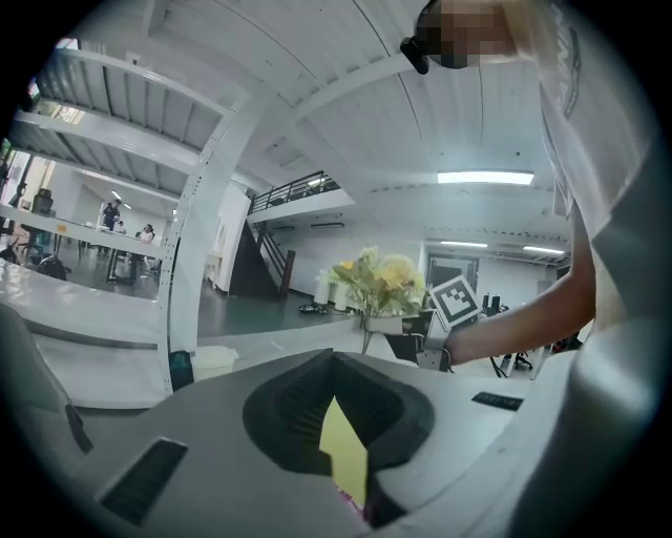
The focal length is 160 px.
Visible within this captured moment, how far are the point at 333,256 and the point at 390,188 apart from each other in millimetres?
2591

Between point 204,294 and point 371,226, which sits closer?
point 204,294

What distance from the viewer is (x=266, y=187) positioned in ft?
22.95

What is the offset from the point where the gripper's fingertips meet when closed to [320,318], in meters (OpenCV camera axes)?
(-0.300, 0.888, 2.753)

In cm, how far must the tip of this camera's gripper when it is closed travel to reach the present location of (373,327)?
18.6

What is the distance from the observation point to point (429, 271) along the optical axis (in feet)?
19.41

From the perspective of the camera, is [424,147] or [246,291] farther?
[246,291]

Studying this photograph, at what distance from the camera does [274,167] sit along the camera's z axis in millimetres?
6653

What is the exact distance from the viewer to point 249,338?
1.58m

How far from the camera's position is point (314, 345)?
2372 mm

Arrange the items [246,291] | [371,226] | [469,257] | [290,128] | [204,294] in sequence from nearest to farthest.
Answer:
[290,128]
[204,294]
[246,291]
[371,226]
[469,257]

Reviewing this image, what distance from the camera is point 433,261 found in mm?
5900

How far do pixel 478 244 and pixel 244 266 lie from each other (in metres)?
6.53

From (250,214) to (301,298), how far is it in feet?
14.60

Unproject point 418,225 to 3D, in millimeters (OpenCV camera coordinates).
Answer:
(2046, -1078, 3631)

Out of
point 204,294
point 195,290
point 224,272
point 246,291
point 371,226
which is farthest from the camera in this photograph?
point 371,226

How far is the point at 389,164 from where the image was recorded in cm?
214.2

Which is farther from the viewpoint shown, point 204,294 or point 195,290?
point 204,294

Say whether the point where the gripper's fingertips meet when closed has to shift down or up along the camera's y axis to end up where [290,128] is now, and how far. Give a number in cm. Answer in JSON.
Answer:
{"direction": "up", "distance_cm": 175.2}

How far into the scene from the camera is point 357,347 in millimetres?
2566

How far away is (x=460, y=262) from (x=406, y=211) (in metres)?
3.89

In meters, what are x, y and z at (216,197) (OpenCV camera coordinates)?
(-0.955, -0.572, 1.027)

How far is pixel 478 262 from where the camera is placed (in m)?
4.62

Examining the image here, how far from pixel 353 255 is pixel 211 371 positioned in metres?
4.02

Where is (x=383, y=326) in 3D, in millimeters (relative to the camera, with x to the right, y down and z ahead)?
(84, 103, 265)

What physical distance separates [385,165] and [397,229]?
1.98 meters

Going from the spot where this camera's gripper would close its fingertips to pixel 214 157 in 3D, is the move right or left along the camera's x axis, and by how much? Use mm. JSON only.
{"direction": "left", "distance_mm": 988}
